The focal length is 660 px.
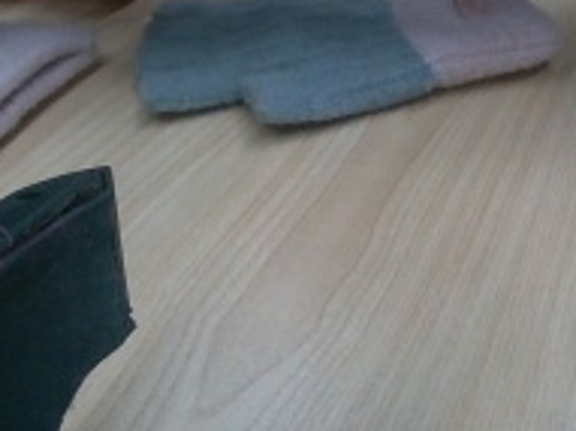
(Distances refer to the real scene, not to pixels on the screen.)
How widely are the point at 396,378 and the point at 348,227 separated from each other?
52 mm

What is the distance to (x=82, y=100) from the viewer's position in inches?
9.96

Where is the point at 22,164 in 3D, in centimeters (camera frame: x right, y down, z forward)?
(-8.5, -1.7, 22.6)

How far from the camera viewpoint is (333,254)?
181 mm

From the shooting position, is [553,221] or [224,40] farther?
[224,40]

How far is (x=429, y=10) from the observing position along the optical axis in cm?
25.4

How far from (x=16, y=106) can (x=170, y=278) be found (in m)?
0.100

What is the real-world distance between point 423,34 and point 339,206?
0.293 ft

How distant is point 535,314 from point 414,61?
11.1 cm

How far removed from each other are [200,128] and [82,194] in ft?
0.476

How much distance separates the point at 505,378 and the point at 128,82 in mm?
182

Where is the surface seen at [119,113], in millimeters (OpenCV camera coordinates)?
(-60, -37, 245)

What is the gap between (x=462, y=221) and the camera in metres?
0.185

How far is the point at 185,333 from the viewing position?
16.6 centimetres

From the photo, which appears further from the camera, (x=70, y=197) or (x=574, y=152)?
(x=574, y=152)

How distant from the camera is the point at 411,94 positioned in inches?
9.02

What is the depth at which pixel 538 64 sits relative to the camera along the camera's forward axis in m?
0.245

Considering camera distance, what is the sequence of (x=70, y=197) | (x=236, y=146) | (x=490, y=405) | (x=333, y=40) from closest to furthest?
1. (x=70, y=197)
2. (x=490, y=405)
3. (x=236, y=146)
4. (x=333, y=40)

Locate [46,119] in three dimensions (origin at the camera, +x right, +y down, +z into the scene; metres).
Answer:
(-0.085, -0.035, 0.246)

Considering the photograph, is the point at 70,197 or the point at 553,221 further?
the point at 553,221

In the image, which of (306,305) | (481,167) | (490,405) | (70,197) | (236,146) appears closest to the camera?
(70,197)

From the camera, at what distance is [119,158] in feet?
0.734

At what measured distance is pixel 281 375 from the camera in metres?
0.154
